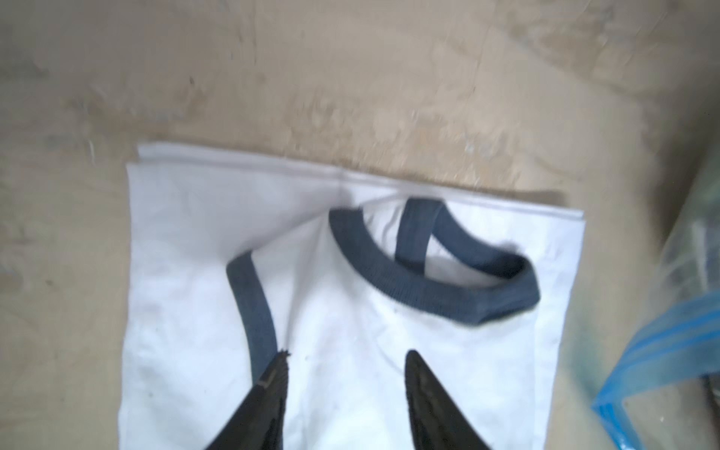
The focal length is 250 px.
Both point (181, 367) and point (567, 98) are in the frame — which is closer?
point (181, 367)

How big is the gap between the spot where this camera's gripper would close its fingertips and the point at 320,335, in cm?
3.9

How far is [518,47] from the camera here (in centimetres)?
15.5

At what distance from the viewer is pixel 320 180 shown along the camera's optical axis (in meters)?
0.139

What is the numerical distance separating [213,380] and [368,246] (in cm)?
10.2

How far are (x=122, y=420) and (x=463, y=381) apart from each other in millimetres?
183

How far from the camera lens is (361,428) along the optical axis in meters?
0.133

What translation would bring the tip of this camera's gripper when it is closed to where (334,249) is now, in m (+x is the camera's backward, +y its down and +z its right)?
(-0.037, -0.035, -0.007)

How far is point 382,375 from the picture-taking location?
5.16 inches

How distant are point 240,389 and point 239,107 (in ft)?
0.463

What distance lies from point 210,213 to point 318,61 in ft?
0.327

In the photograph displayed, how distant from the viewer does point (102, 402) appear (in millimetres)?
136

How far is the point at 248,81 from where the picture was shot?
0.463 ft

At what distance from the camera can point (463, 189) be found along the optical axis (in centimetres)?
15.3

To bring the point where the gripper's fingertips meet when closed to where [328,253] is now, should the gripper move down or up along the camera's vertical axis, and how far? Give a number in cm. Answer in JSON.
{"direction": "up", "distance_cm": 3.4}

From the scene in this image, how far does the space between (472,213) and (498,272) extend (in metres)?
0.035

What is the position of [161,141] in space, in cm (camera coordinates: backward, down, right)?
(-13.8, -4.0, -10.2)

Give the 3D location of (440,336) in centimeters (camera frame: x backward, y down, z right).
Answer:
(-13.6, 6.0, 5.0)

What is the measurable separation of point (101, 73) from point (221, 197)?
9.1 centimetres

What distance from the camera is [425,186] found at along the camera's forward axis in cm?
14.7

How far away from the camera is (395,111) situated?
0.489ft

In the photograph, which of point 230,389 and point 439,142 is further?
point 439,142

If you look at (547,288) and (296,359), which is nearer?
(296,359)

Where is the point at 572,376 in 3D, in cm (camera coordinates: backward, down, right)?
(-16.1, 9.5, 14.4)

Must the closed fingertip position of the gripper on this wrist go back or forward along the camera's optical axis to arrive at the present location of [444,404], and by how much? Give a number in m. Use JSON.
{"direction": "back", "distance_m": 0.023}
